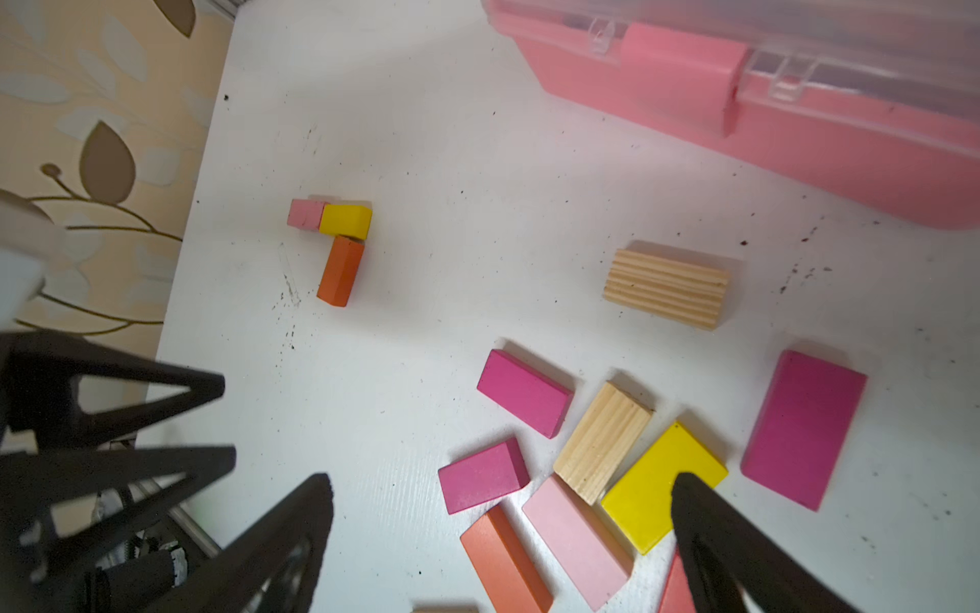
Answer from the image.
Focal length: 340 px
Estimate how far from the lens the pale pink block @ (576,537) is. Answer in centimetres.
19.4 cm
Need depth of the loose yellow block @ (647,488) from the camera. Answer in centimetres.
18.1 cm
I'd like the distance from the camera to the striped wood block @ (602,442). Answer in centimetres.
19.5 cm
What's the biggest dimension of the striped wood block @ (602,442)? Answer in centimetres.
6.1 cm
